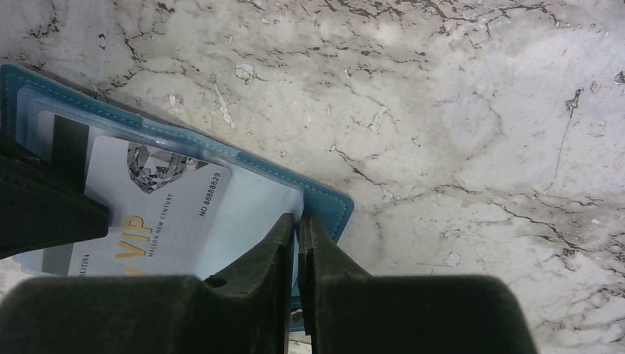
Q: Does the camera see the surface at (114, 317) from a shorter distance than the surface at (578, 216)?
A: yes
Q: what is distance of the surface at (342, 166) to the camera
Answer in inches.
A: 5.7 inches
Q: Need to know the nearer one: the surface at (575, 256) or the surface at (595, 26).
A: the surface at (595, 26)
